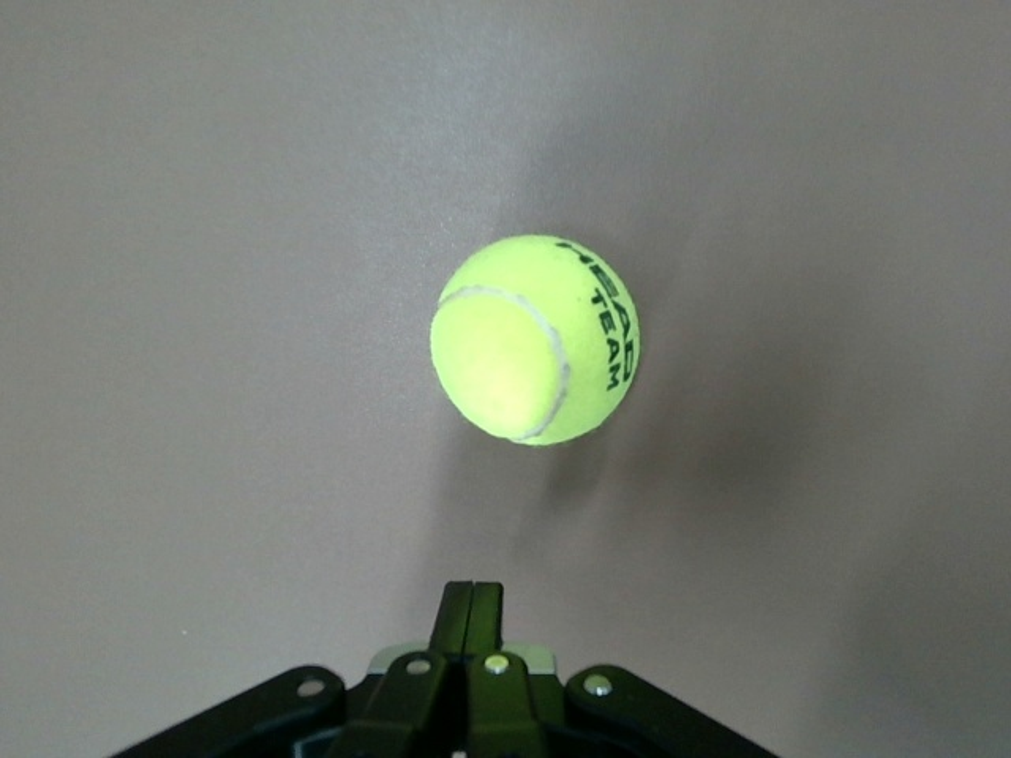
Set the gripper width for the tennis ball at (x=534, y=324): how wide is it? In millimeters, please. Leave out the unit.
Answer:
64
